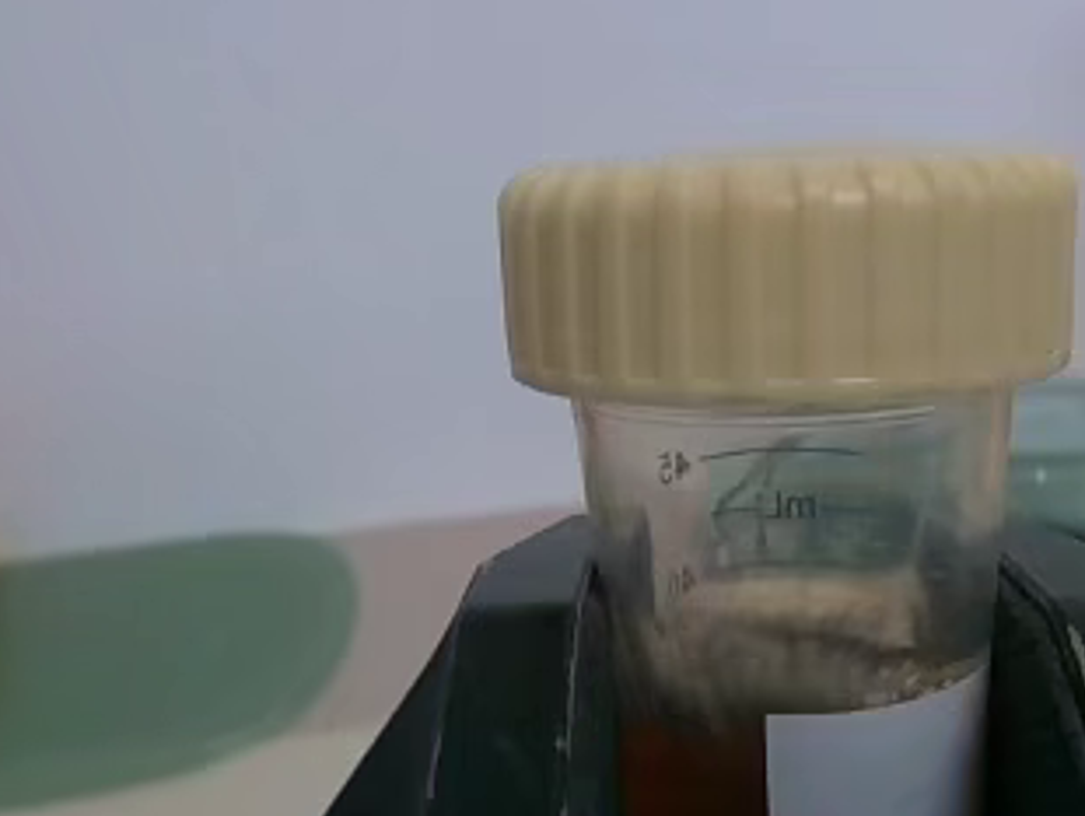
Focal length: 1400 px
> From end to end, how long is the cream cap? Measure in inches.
1.2
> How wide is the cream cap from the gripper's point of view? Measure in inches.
0.5
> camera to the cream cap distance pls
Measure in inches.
2.7
